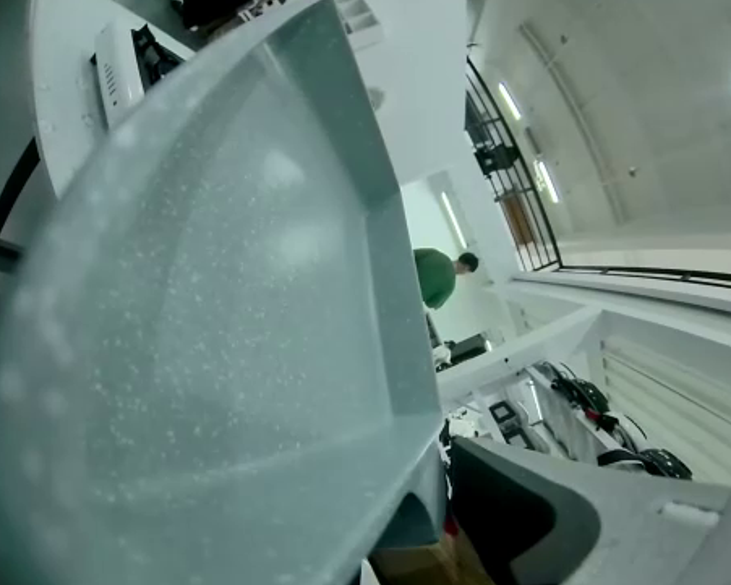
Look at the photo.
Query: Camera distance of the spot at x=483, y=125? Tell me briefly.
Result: The spot at x=483, y=125 is at a depth of 3.76 metres.
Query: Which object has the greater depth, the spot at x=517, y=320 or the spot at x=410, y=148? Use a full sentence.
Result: In terms of distance to the camera, between the spot at x=517, y=320 and the spot at x=410, y=148 the larger belongs to the spot at x=517, y=320.
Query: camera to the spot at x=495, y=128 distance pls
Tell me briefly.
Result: The depth at the spot at x=495, y=128 is 3.79 metres.
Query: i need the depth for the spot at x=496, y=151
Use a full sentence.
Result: From the lens, the spot at x=496, y=151 is about 3.92 metres away.
